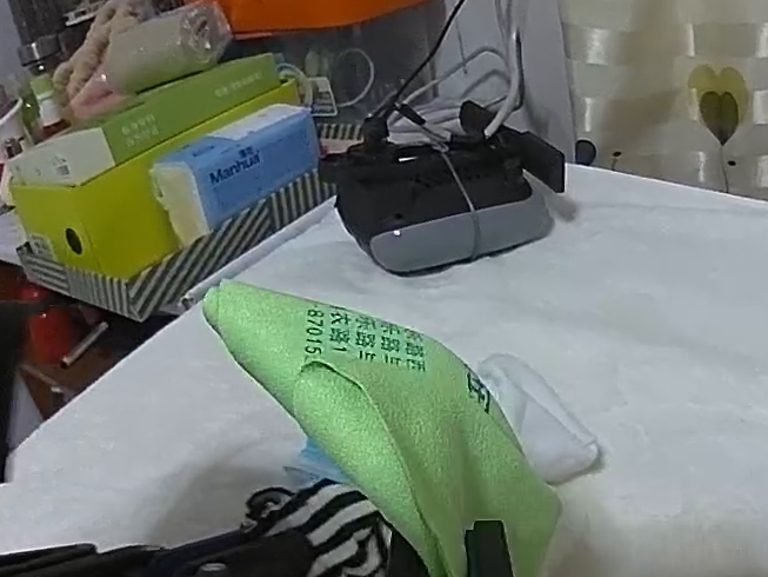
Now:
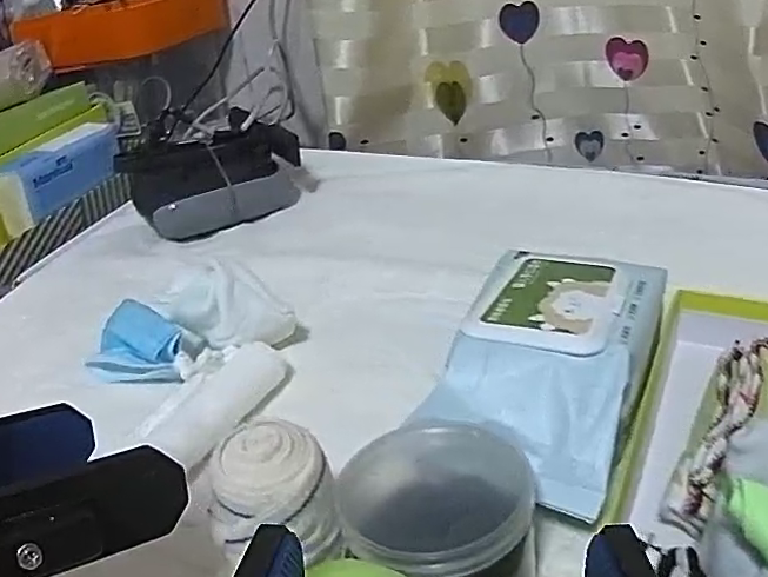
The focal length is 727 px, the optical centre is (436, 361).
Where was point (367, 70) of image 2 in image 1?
[626, 69]
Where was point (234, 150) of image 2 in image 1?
[477, 162]
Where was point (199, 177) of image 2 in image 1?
[433, 196]
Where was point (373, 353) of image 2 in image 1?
[697, 506]
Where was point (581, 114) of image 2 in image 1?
out of view
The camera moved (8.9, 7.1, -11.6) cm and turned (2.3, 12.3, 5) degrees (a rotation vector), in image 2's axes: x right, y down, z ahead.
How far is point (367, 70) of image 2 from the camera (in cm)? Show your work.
Same point in image 1: (626, 69)
Lens distortion: too large to triangulate
Estimated depth ≈ 73.4 cm
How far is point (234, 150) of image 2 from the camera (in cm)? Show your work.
Same point in image 1: (477, 162)
Lens distortion: too large to triangulate
Estimated depth ≈ 59.6 cm
